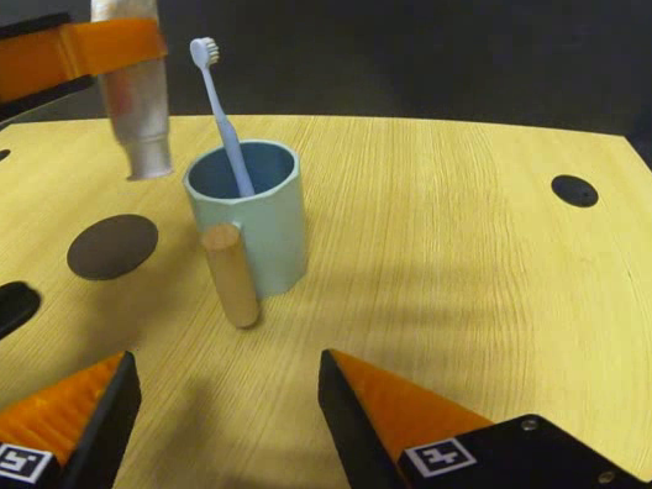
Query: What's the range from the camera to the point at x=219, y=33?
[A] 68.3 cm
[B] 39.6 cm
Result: B
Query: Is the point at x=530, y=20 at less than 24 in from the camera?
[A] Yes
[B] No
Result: A
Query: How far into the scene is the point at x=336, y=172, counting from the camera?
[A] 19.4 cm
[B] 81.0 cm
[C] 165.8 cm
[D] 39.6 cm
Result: D
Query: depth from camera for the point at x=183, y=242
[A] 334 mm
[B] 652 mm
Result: A
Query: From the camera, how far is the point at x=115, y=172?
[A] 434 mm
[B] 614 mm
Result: A
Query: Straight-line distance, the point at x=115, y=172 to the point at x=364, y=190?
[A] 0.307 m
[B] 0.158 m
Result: A
